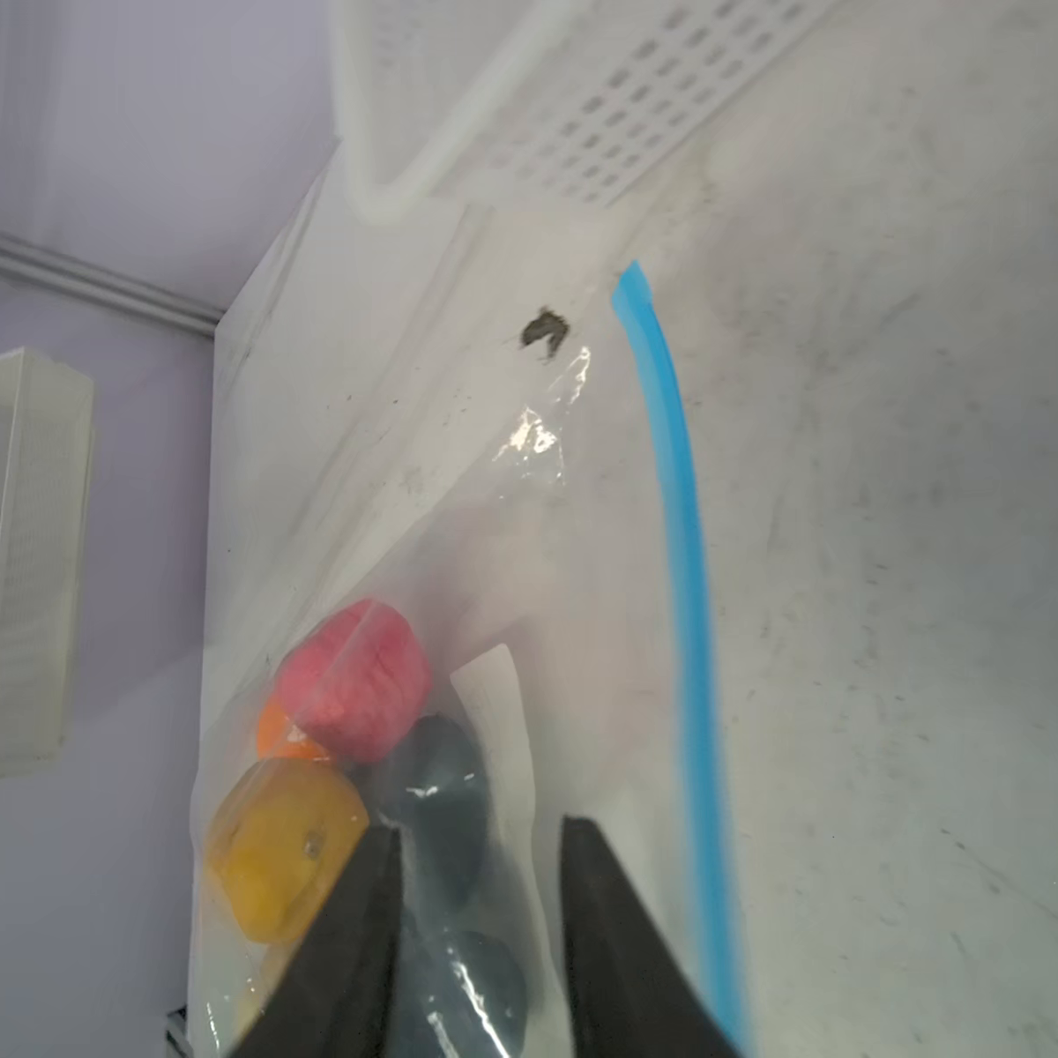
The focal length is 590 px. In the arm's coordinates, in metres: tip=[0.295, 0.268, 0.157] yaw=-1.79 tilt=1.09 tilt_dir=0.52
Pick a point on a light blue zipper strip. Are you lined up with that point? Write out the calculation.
Light blue zipper strip: pixel (690, 584)
Where the gripper would land if lowered vertically: (830, 762)
Offset right in the image ~ -0.039 m
Offset up in the image ~ 0.054 m
Image right, in the arm's axes = (cos(yaw), sin(yaw)) = (cos(-1.79), sin(-1.79)) = (-0.217, -0.976)
Image up, in the arm's axes = (-sin(yaw), cos(yaw)) = (0.976, -0.217)
Move = offset right * image right + offset up * image up = -0.039 * (-0.217, -0.976) + 0.054 * (0.976, -0.217) = (0.061, 0.026) m
New position = tip + move = (0.295, 0.268) + (0.061, 0.026) = (0.356, 0.294) m
Length of the move = sqrt(0.061**2 + 0.026**2) = 0.066 m
Lined up (within 0.02 m)? 0.066 >= 0.02, so no
